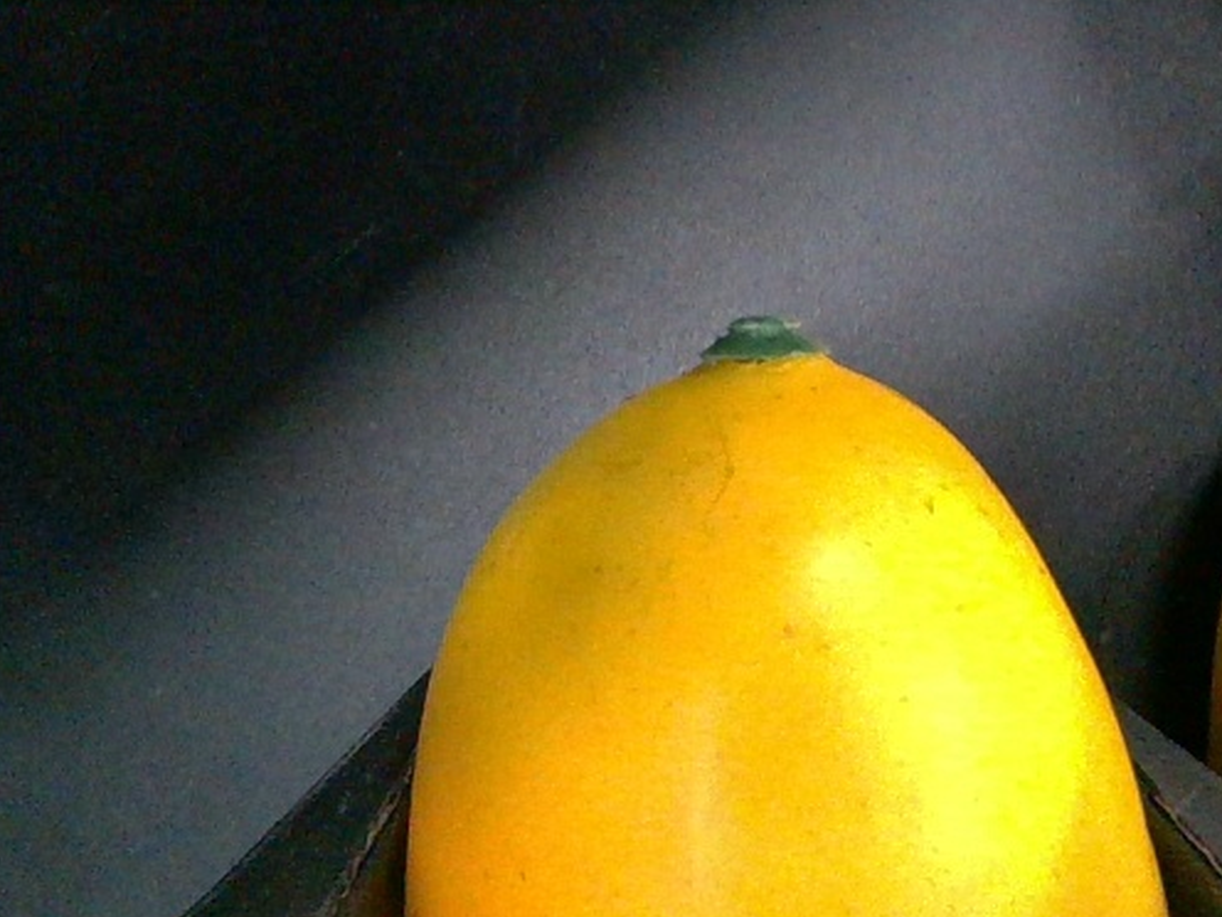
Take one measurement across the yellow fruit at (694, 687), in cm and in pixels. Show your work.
Physical size ≈ 5.2 cm
Edges: (429, 687), (1104, 687)
Size in the image = 1104 − 429 = 675 px
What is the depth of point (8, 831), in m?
0.119
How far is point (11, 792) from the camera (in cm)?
11.9
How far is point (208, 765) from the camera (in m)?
0.119
